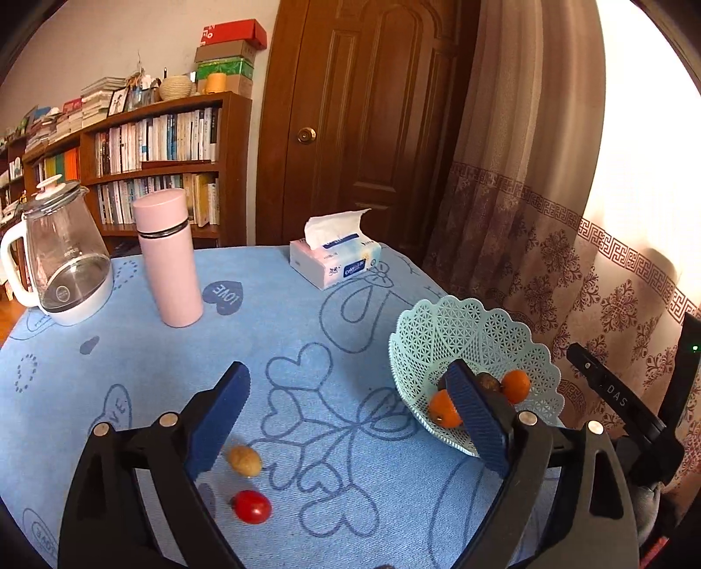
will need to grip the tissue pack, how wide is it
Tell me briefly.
13 cm, roughly.

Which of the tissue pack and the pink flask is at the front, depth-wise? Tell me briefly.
The pink flask sits closer.

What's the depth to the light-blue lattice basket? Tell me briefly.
I'd estimate 33 cm.

